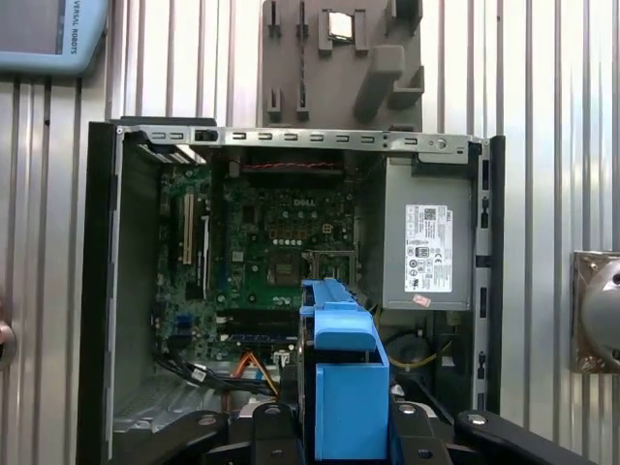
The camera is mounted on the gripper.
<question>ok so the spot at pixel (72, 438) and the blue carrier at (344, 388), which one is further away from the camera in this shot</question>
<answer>The spot at pixel (72, 438).</answer>
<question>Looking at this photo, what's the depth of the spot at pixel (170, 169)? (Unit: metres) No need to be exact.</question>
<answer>Around 0.48 meters.</answer>
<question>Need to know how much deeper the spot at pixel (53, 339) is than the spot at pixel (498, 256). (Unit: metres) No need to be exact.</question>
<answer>Around 0.16 meters.</answer>
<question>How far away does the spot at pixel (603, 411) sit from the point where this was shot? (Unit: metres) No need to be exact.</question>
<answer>Around 0.50 meters.</answer>
